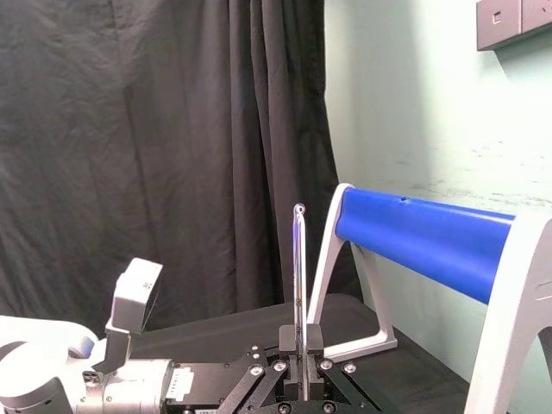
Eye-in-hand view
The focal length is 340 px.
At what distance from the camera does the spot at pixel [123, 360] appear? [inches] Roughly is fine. Around 11 in
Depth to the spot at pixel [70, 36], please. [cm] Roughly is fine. Around 110 cm
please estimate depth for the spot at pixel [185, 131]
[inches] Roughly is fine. Around 44 in
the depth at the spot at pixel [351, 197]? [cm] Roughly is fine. Around 46 cm
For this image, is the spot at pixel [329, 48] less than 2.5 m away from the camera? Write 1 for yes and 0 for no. 1
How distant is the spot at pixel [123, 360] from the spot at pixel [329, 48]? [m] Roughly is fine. Around 1.25 m
